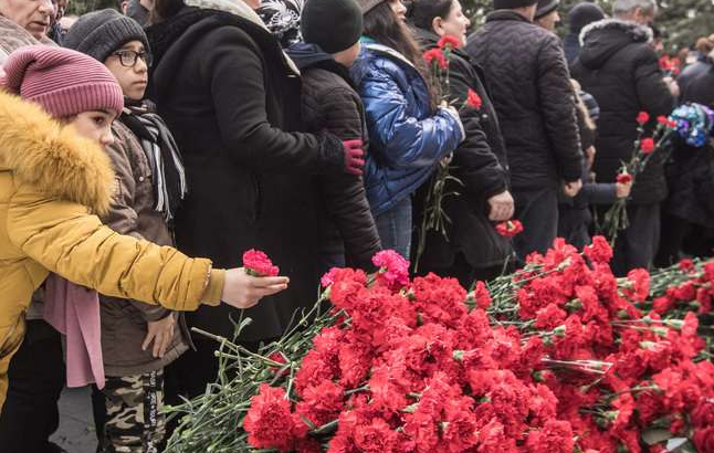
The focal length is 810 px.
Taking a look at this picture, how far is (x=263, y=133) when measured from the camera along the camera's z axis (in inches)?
105

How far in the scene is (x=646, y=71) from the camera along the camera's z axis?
5.35 meters

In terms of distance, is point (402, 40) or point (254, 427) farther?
point (402, 40)

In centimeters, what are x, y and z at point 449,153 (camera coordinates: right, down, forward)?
(40, -32, 347)

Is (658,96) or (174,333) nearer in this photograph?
(174,333)

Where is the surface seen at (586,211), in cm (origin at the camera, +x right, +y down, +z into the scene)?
(150, -10, 530)

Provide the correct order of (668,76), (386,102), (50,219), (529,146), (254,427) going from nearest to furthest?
(254,427)
(50,219)
(386,102)
(529,146)
(668,76)

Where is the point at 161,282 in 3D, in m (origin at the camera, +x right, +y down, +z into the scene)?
(-0.47, 0.13, 1.92)

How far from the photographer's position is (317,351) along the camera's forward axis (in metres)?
1.78

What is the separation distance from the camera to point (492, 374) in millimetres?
1697

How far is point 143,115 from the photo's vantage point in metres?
2.70

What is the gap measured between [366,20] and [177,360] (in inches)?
67.3

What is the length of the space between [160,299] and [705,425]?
1.63 metres

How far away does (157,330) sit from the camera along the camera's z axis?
8.52 ft

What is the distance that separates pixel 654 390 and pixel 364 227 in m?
1.20

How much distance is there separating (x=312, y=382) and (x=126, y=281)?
1.77 feet

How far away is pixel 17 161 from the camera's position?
6.44 ft

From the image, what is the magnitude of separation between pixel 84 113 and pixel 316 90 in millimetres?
1071

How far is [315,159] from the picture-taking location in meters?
2.80

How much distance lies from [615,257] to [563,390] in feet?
11.9

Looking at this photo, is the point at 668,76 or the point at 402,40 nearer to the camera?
the point at 402,40

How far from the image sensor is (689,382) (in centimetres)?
238

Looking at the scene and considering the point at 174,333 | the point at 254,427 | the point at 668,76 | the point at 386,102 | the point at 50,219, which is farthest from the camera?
the point at 668,76
